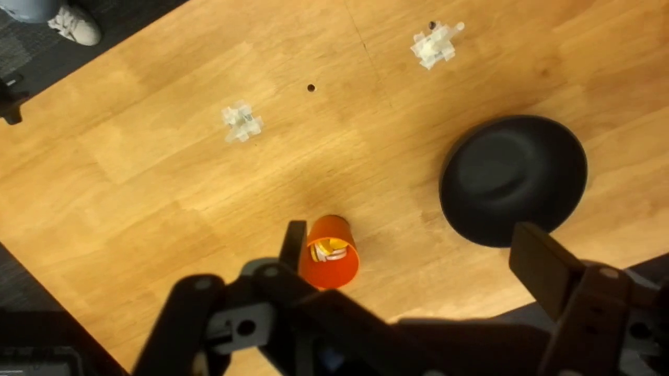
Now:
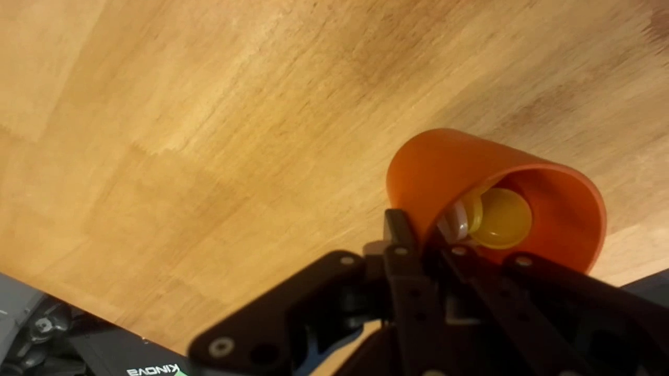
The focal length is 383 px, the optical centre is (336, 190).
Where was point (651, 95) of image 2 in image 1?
[423, 243]
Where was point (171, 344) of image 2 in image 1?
[112, 346]
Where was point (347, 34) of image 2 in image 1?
[305, 183]
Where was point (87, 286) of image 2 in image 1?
[77, 283]
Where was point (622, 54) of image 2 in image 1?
[412, 223]
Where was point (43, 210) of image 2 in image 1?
[89, 223]
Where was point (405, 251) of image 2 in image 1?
on the gripper
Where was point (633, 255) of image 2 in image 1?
hidden
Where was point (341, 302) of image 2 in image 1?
on the gripper
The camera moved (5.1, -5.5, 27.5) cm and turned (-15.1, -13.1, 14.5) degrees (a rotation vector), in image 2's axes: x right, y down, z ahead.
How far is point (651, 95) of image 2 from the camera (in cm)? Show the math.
In image 1: (423, 243)
Lens distortion: small
Corrected for the turn = (423, 243) rotated by (15.1, 13.1, -14.5) degrees = (521, 105)
Shift in x = 521 - 651 = -130 px
Pixels from centre = 521 - 336 = 185 px
Depth = (focal length * move right - pixels from centre * move ahead) / shift = (383 * 5.1 - 185 * 27.5) / (-130) = (1953.3 - 5087.5) / (-130) = -3134.2 / (-130) = 24.1 cm
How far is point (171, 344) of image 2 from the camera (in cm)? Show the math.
In image 1: (112, 346)
Lens distortion: small
Corrected for the turn = (112, 346) rotated by (15.1, 13.1, -14.5) degrees = (255, 262)
Shift in x = 255 - 171 = 84 px
Pixels from centre = 255 - 336 = -81 px
Depth = (focal length * move right - pixels from centre * move ahead) / shift = (383 * 5.1 - (-81) * 27.5) / 84 = (1953.3 - (-2227.5)) / 84 = 4180.8 / 84 = 49.8 cm
